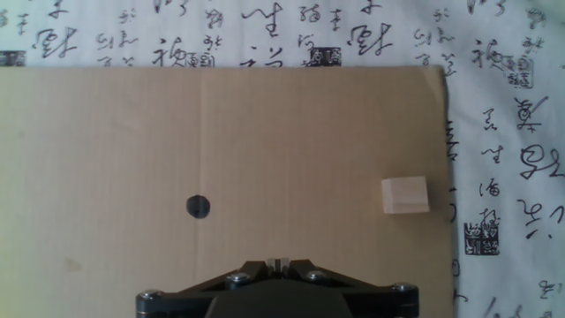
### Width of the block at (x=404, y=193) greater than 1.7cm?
yes

